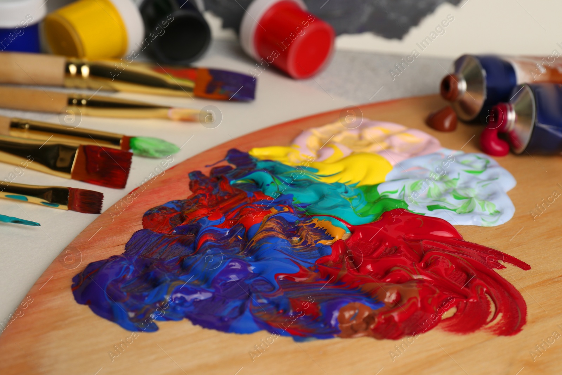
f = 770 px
Operator: Okay, and how long is the glossy paint swirl? No need to be exact.
Robot: 15 cm
Operator: I need the length of the yellow paint seen at <333, 165>. No need to be exact.
Robot: 6 cm
Operator: Please give distance of the gold metal ferrule seen at <123, 78> from the green paint seen at <320, 194>. No need to be exact.
Robot: 12 cm
Operator: Tell me the actual length of the gold metal ferrule seen at <123, 78>. No need to be exact.
Robot: 6 cm
Operator: From this vantage point, how far off is the gold metal ferrule seen at <123, 78>? No need to be exact.
Robot: 36 cm
